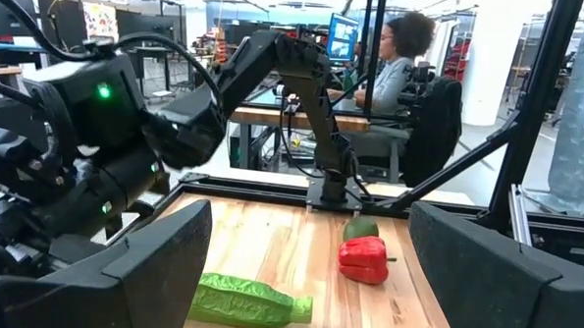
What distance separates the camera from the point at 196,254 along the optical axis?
91 mm

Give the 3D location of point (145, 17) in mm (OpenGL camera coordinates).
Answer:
(-2303, 2311, -4925)

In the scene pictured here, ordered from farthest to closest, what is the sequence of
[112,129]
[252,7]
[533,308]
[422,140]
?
[252,7]
[422,140]
[112,129]
[533,308]

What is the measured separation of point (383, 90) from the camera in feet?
5.580

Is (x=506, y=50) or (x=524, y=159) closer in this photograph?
(x=524, y=159)

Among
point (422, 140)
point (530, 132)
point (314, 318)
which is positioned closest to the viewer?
point (314, 318)

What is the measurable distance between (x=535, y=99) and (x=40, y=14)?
15.092ft

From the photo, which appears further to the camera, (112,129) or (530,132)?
(530,132)

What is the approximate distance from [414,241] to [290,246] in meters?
0.507

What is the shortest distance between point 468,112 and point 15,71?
542.1 centimetres

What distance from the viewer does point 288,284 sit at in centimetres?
50.0

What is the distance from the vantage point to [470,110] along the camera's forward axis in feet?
14.440

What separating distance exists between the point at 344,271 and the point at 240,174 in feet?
1.410

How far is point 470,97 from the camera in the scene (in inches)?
170.75

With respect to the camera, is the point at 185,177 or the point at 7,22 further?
the point at 7,22

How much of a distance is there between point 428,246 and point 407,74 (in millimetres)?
1769

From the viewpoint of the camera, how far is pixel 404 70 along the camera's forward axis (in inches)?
67.17

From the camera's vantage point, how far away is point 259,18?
4.915 metres

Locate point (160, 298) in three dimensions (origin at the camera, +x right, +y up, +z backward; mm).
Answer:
(-29, -30, -71)

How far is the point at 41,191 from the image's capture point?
235 mm

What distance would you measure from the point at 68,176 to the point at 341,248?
40.3 centimetres

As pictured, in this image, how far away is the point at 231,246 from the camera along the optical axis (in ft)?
1.915

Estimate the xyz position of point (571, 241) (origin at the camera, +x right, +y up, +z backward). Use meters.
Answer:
(0.590, -0.163, -0.670)
